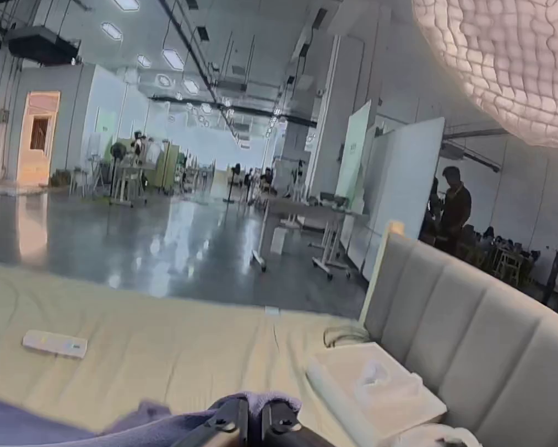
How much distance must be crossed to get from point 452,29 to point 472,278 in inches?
31.32

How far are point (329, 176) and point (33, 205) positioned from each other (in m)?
5.334

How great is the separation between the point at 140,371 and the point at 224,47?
310.45 inches

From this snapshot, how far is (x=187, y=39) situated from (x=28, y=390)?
780.5 cm

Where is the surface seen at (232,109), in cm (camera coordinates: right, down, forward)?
(-103.8, -266.4, 701.8)

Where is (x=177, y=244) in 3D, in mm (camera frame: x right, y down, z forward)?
(-1180, 225, 3512)

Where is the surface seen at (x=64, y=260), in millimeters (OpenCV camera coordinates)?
(-1883, 265, 2320)

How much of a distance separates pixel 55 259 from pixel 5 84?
6.309 metres

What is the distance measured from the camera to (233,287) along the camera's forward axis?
8.306 feet

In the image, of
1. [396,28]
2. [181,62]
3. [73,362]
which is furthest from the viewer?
[181,62]

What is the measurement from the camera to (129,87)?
271.80 inches

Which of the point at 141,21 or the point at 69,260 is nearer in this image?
the point at 69,260

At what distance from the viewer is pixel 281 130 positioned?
23.715 feet

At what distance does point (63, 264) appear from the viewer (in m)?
2.232

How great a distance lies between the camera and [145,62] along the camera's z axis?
6.815 m

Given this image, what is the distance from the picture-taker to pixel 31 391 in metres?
0.401

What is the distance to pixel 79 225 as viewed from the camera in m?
3.542

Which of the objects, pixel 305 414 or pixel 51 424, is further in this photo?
pixel 305 414

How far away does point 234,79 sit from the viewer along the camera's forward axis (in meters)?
7.421

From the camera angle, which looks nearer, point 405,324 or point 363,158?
point 405,324

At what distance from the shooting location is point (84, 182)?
5711 mm

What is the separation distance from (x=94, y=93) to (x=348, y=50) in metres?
5.469

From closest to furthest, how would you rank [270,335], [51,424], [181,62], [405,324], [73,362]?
[51,424]
[73,362]
[405,324]
[270,335]
[181,62]
